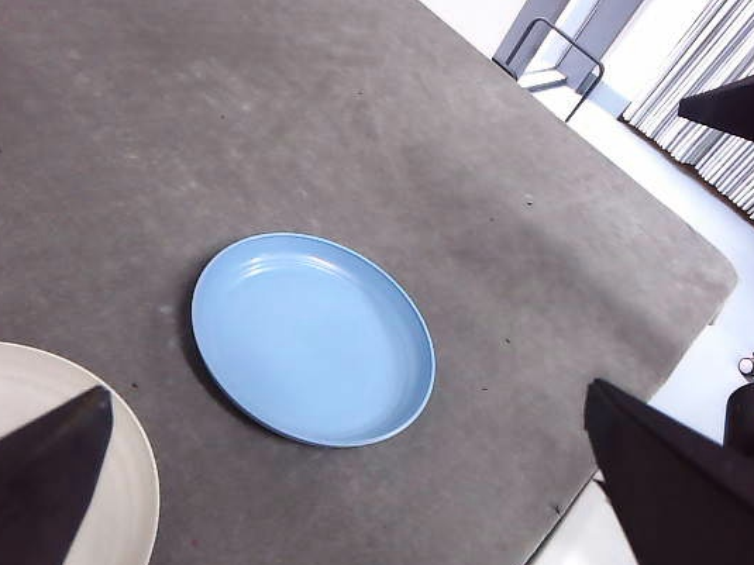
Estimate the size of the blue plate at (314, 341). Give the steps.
Actual span ≈ 19.4 cm
Opposite edges: (206, 269), (419, 411)
Span in the image = √((419 − 206)² + (411 − 269)²) = 256 px
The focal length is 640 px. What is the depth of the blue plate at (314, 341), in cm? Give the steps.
Depth = focal length × actual span / span in the image = 640 × 19.4 / 256 = 48.5 cm
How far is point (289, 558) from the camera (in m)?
0.390
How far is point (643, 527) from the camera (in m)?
0.102
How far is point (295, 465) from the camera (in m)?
0.432
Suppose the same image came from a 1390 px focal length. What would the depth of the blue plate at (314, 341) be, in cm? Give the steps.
Depth = focal length × actual span / span in the image = 1390 × 19.4 / 256 = 105.3 cm
